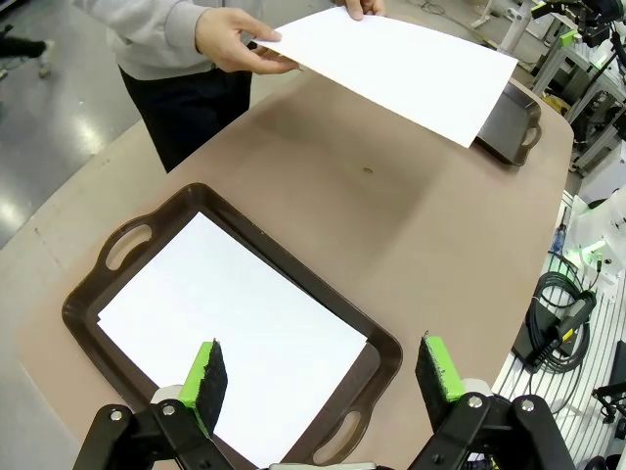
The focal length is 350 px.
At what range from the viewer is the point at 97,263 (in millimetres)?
426

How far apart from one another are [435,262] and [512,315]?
159mm

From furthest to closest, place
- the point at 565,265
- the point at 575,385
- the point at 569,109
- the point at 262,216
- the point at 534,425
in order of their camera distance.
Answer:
the point at 569,109
the point at 565,265
the point at 575,385
the point at 262,216
the point at 534,425

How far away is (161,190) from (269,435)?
38.8cm

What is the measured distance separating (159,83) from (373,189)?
44.1 cm

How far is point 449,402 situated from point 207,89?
0.68 metres

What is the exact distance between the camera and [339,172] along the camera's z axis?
56.6 centimetres

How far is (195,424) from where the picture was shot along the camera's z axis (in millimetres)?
90

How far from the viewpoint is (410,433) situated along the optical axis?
41.5cm

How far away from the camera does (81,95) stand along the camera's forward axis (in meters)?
1.62

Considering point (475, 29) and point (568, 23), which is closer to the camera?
point (568, 23)

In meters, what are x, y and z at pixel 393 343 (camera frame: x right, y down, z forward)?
(0.098, 0.121, 0.444)

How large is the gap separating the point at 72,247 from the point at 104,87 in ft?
3.44

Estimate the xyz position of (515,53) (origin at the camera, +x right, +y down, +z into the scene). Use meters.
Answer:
(1.804, -1.800, 2.513)

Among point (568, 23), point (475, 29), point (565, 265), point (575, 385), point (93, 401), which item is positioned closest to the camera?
point (93, 401)

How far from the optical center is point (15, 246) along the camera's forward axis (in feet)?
4.00

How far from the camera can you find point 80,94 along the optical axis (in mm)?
1627

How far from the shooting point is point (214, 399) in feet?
0.40

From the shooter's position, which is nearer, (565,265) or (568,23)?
(565,265)

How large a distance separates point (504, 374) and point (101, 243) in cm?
75.3

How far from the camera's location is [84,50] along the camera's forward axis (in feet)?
5.90

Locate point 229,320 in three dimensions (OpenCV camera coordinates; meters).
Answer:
(-0.116, 0.091, 0.442)

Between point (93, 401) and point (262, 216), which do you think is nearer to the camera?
point (93, 401)
